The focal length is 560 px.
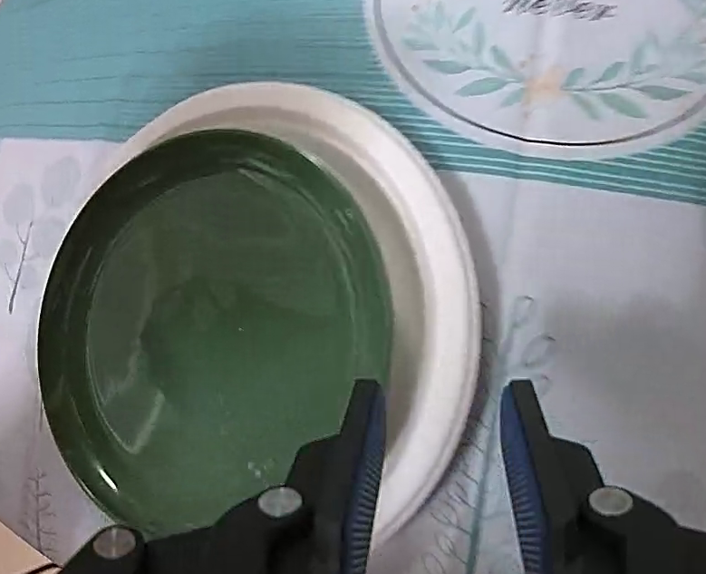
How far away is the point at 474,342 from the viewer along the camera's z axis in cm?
19.8

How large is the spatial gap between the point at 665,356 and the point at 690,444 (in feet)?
0.122

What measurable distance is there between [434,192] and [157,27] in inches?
8.76

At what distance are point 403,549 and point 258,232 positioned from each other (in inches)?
5.60

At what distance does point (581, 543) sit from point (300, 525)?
0.142 feet

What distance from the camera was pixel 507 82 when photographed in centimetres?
22.8

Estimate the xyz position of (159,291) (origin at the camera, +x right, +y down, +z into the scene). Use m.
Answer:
(-0.088, 0.003, 0.239)

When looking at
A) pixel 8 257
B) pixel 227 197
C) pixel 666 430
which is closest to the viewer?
pixel 666 430

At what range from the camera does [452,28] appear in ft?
0.790

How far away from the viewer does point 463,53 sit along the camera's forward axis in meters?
0.237

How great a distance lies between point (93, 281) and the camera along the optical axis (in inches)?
9.70

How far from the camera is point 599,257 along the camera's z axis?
0.203m

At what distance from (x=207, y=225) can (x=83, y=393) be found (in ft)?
0.330

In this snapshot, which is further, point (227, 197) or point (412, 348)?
point (227, 197)

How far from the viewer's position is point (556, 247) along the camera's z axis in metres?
0.210

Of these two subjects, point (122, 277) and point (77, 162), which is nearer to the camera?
point (122, 277)

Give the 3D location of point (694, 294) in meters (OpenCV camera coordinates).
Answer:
(0.133, 0.005, 0.188)

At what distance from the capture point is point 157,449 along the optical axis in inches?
8.96

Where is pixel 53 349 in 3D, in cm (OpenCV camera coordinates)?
(-14.6, 3.1, 23.9)

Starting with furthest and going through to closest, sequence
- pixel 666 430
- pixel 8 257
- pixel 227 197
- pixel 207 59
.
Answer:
pixel 8 257 → pixel 207 59 → pixel 227 197 → pixel 666 430

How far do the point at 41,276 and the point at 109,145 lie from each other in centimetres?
8.9

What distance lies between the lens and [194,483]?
8.45 inches

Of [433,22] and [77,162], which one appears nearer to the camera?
[433,22]
